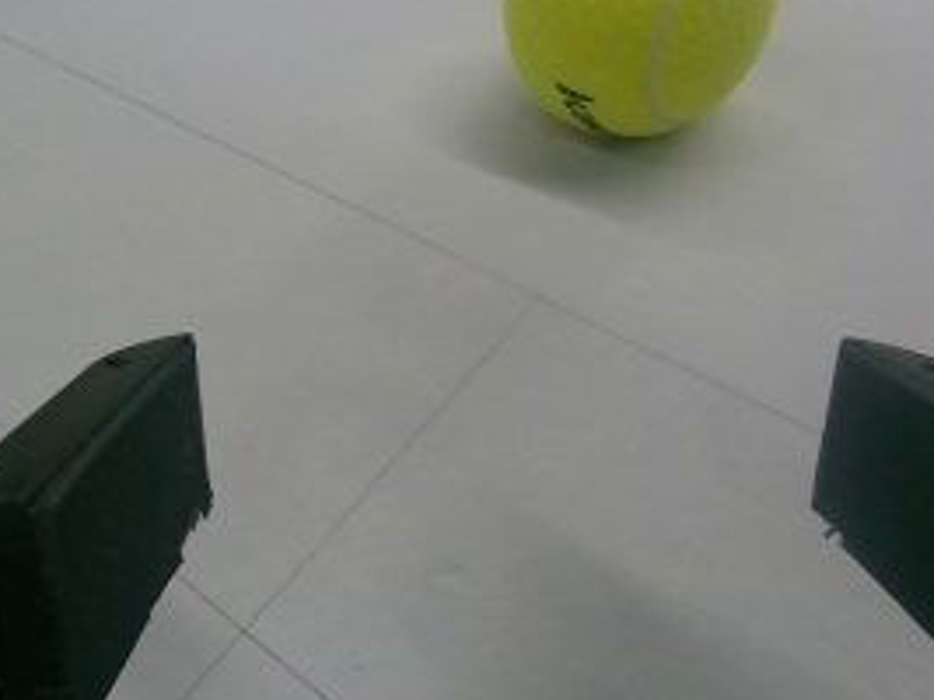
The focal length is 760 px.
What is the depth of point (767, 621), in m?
0.125
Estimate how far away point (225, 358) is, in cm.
16.4
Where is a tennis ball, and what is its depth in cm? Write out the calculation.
Location: (638, 12)
Opposite edges: (508, 28), (767, 28)
Size in the image = 767 - 508 = 259 px
Actual size: about 6.0 cm
Distance = focal length * actual size / size in the image = 760 * 6.0 / 259 = 17.6 cm
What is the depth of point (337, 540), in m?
0.136
